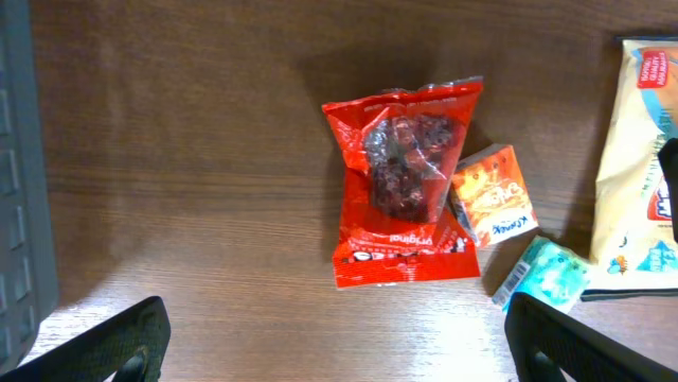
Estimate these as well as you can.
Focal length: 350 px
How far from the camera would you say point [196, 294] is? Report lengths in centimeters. 29.7 centimeters.
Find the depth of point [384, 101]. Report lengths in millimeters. 238 millimeters.
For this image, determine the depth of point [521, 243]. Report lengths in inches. 12.4 inches.
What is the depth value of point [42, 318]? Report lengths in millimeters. 263 millimeters.
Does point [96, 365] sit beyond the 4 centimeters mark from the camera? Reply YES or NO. YES.
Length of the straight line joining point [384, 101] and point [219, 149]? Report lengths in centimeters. 13.2 centimeters.
